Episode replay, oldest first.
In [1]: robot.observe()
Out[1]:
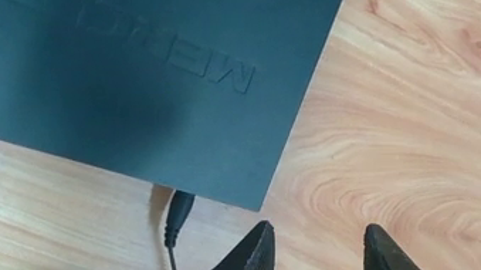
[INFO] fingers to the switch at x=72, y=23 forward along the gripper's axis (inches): 2.7
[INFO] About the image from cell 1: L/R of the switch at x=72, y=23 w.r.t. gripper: left
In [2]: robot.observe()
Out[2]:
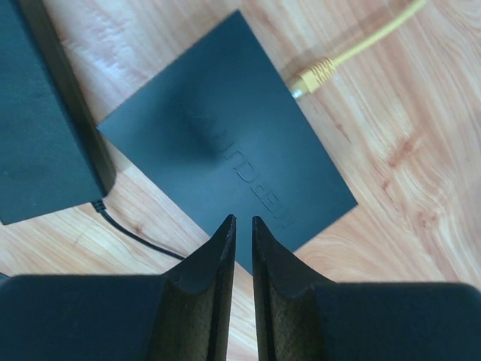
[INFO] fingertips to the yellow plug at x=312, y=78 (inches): 4.0
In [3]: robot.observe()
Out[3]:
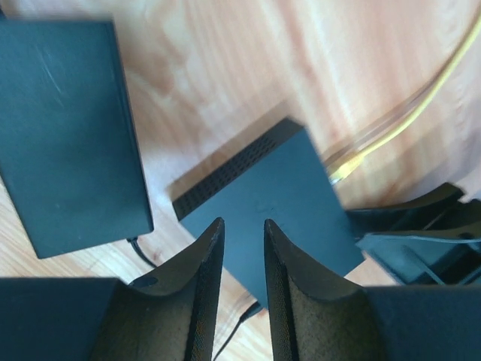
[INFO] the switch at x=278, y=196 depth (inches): 7.8
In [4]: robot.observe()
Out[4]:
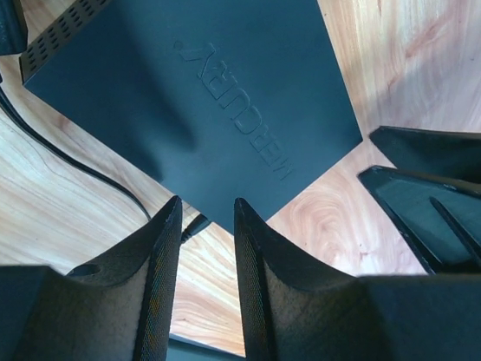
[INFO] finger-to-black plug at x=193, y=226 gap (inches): 2.2
